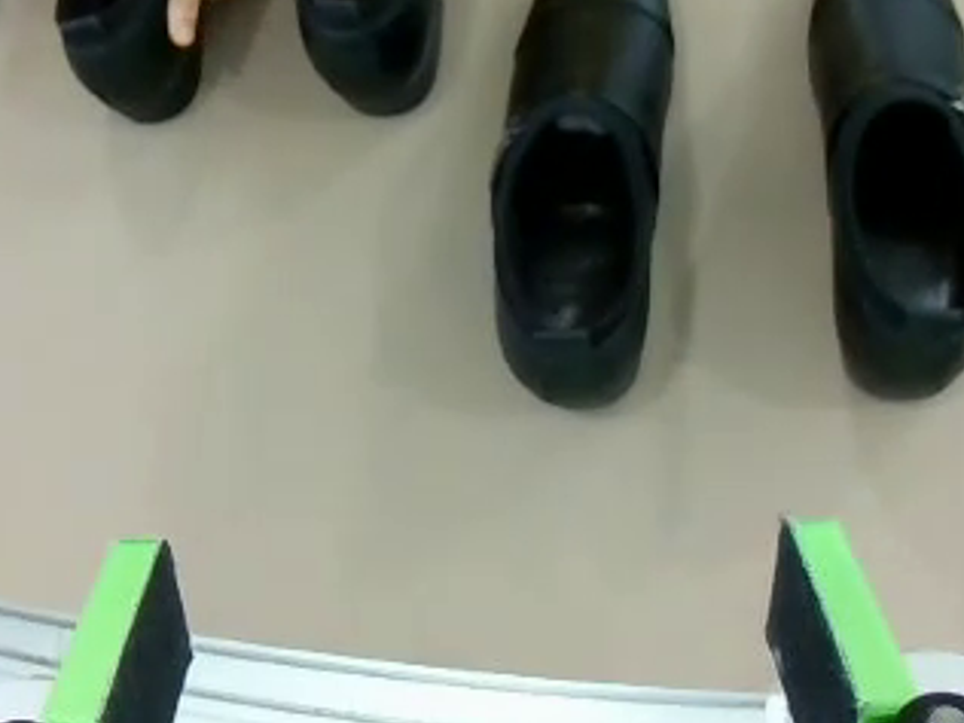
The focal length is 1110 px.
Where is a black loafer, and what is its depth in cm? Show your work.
Pixel: (578, 157)
Edge pixels: (501, 152), (656, 168)
Apparent span = √((656 - 501)² + (168 - 152)²) = 156 px
Actual span ≈ 7.0 cm
Distance from the camera = focal length · actual span / apparent span = 1110 · 7.0 / 156 = 49.8 cm
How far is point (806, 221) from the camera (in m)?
0.55
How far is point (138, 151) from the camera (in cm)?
65.2
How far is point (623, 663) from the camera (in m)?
0.51
